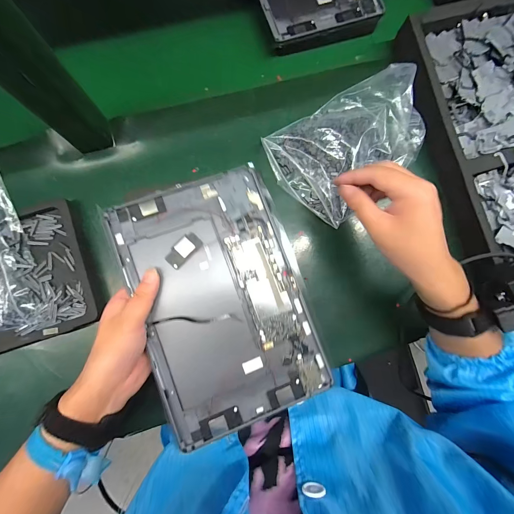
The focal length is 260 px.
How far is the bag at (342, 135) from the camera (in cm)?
33.2
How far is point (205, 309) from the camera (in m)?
0.270
